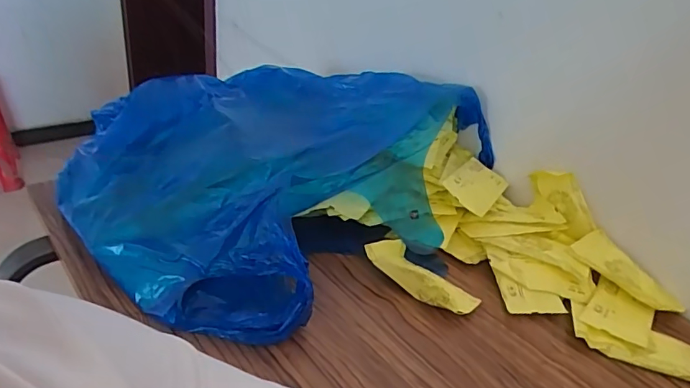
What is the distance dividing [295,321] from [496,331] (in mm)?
279

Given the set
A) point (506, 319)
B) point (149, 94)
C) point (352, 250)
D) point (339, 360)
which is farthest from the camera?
point (149, 94)

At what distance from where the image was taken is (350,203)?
29.74 inches

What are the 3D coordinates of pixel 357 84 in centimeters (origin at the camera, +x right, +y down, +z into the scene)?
(2.6, -22.2, 97.6)

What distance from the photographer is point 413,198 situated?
81.1cm

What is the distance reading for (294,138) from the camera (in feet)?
2.63

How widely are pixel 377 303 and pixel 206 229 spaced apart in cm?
25.8

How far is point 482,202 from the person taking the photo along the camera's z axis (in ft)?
2.69

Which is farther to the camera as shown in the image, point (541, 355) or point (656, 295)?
point (656, 295)

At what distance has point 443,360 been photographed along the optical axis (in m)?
0.60

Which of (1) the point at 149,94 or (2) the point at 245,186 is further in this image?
(1) the point at 149,94

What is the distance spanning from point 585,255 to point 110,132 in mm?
832

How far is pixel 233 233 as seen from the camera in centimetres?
62.1

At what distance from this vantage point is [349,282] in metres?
0.70

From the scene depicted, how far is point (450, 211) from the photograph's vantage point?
2.716 feet

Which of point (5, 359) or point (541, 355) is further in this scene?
point (541, 355)

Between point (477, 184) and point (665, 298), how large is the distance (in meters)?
0.33

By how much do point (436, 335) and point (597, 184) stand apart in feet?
1.72

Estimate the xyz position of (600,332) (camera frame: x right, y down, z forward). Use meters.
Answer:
(0.349, 0.189, 0.661)

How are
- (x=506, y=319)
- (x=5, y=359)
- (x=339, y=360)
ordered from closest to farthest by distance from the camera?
(x=5, y=359) → (x=339, y=360) → (x=506, y=319)

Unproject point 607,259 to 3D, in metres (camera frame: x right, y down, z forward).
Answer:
(0.423, 0.106, 0.778)

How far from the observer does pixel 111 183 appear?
0.73 m

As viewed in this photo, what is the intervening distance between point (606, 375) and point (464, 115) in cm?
51.0
